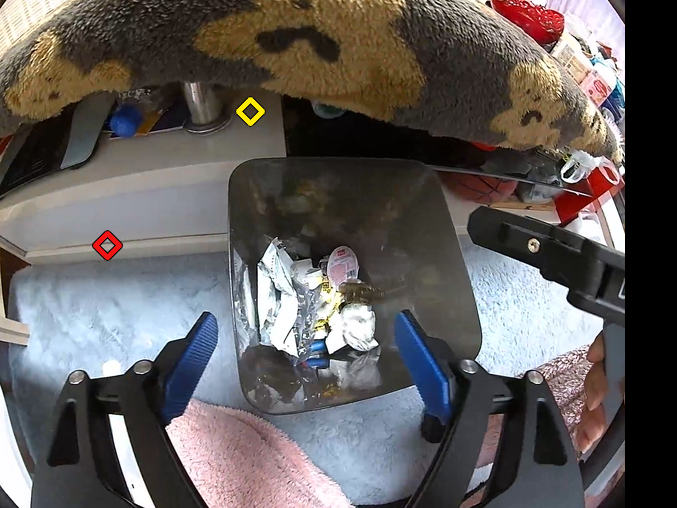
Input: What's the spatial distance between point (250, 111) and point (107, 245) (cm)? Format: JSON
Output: {"estimate_cm": 32.1}
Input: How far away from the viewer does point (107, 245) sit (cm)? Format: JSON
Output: {"estimate_cm": 32.6}
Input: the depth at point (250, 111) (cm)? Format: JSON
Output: {"estimate_cm": 22.5}
